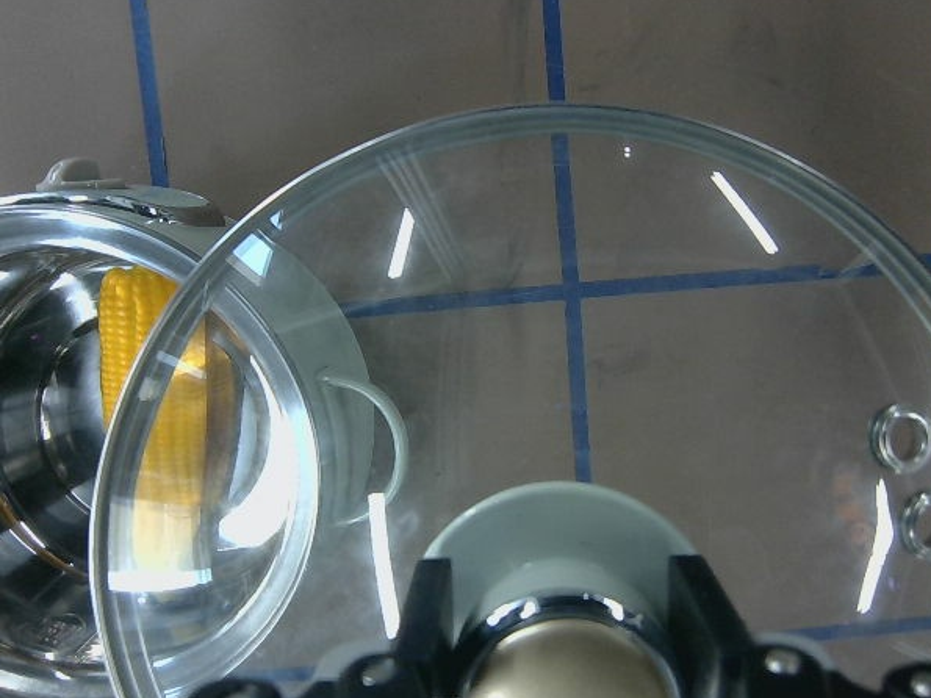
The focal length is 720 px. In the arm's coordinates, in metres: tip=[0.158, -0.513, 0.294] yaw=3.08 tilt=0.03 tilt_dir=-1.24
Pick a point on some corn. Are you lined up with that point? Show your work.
Corn: pixel (133, 298)
Where the gripper would land: (559, 595)
Gap right in the picture ≈ -0.193 m
Gap up in the picture ≈ 0.064 m
Picture right, in the arm's axes = (cos(yaw), sin(yaw)) = (cos(3.08), sin(3.08)) = (-0.998, 0.062)
Picture up, in the arm's axes = (-sin(yaw), cos(yaw)) = (-0.062, -0.998)
Move = gap right × picture right + gap up × picture up = -0.193 × (-0.998, 0.062) + 0.064 × (-0.062, -0.998) = (0.189, -0.076) m
Goal = tip + move = (0.158, -0.513) + (0.189, -0.076) = (0.347, -0.589) m
Distance to move = √(0.189² + (-0.076)²) = 0.204 m
Lined up (within 0.02 m)? 0.204 ≥ 0.02, so no
